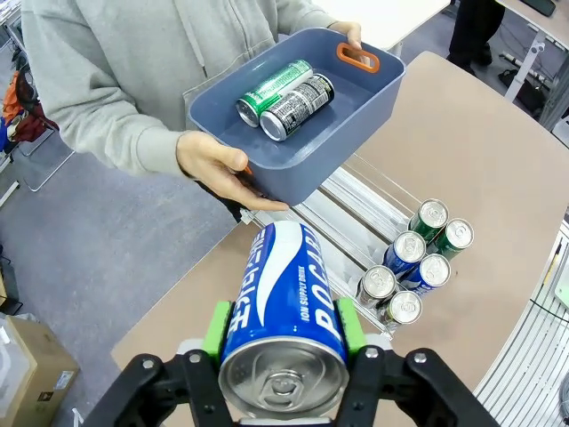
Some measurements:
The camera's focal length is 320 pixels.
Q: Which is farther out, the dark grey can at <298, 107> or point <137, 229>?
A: point <137, 229>
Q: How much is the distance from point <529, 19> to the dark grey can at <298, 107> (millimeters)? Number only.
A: 1449
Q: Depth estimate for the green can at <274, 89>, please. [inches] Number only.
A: 18.1
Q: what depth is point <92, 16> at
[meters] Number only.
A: 0.334
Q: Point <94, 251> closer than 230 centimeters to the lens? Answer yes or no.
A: Yes
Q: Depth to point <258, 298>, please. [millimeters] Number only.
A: 123
